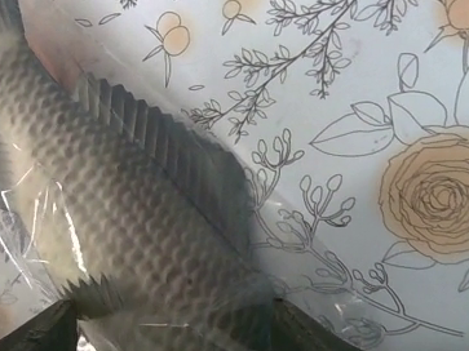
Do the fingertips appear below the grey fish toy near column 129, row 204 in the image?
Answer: yes
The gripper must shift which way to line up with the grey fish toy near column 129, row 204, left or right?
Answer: left
